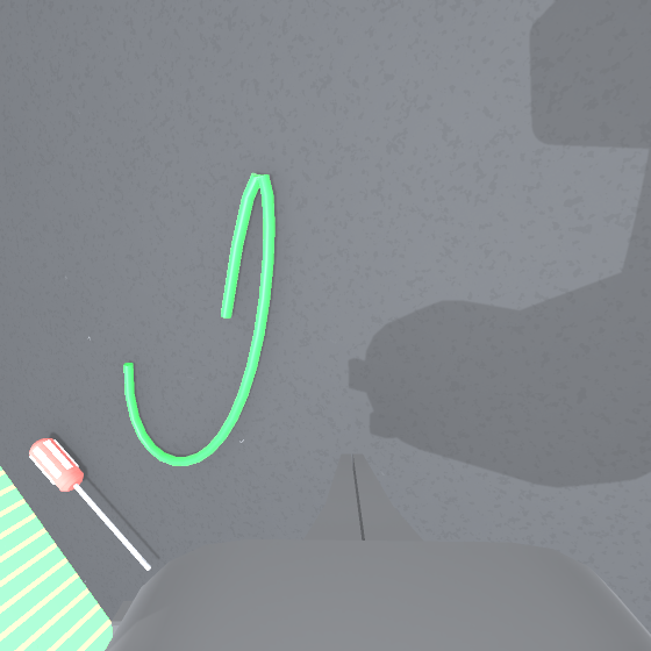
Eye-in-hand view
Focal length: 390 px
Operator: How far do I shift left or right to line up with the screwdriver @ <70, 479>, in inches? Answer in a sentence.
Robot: Lining my fingers up with the screwdriver @ <70, 479> takes a sideways move of 7.5 in left.
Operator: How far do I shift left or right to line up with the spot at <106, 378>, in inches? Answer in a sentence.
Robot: Lining my fingers up with the spot at <106, 378> takes a sideways move of 6.0 in left.
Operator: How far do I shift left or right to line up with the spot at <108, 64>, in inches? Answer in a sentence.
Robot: Lining my fingers up with the spot at <108, 64> takes a sideways move of 4.6 in left.
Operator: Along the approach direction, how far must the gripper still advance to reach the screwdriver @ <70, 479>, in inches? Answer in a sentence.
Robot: The along-axis distance from the fingertips to the screwdriver @ <70, 479> works out to 4.2 in.
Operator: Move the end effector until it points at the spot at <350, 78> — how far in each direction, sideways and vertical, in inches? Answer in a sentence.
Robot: Lining the jaws up with the spot at <350, 78> requires a translation of 0.0 in left and 5.8 in up.
